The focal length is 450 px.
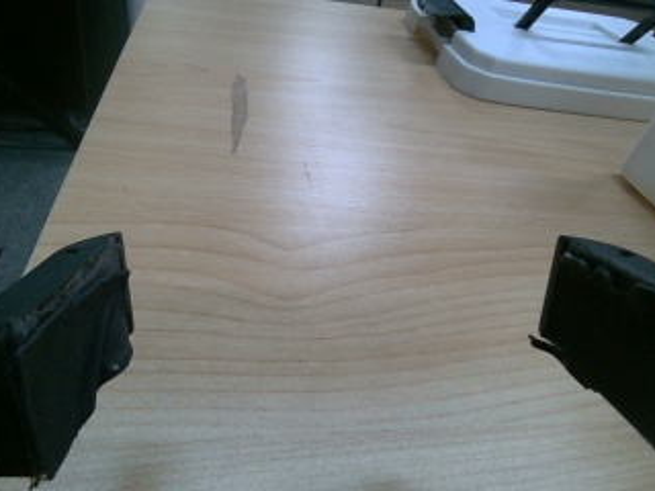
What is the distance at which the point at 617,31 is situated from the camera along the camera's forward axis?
1.756 feet

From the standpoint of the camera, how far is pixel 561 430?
0.578ft

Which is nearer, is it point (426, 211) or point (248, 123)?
point (426, 211)

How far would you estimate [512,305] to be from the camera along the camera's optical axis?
222 millimetres

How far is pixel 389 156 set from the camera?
1.016 ft

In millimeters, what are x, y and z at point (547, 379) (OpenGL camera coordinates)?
(92, -56, -193)

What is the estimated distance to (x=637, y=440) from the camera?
0.590 feet

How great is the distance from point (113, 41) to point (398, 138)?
4.579 feet

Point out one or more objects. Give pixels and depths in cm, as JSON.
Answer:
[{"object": "grey scuff", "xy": [236, 109], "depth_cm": 32.1}, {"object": "lid", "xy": [563, 62], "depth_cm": 40.9}]

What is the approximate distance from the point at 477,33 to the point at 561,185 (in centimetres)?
19.9

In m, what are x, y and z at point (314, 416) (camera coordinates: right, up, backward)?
(-0.005, -0.061, -0.159)

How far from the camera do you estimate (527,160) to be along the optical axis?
1.120 feet

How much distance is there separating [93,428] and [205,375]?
0.041m

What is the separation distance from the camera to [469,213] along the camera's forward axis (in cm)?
27.5

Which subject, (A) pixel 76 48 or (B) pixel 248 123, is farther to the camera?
(A) pixel 76 48

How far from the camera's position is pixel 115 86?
315 millimetres

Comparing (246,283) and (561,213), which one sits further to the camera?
(561,213)
